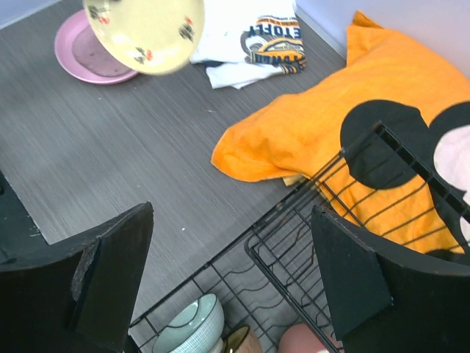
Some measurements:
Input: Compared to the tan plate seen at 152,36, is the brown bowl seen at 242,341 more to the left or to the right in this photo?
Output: right
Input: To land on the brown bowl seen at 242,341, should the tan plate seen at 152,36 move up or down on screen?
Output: down
